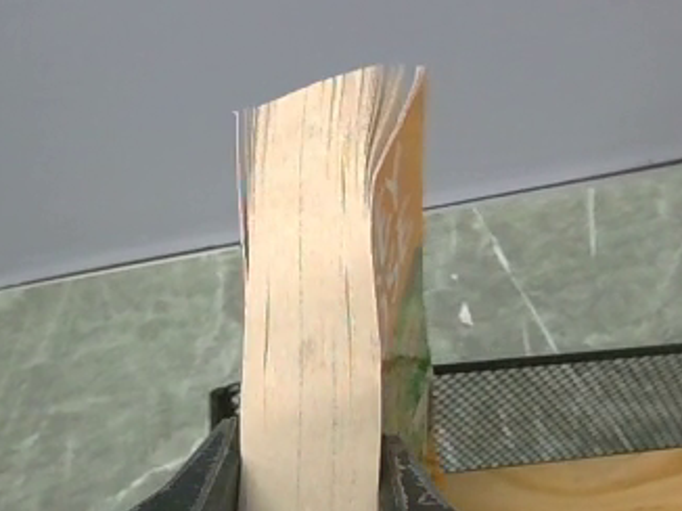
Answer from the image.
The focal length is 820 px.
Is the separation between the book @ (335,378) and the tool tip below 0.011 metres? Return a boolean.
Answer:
false
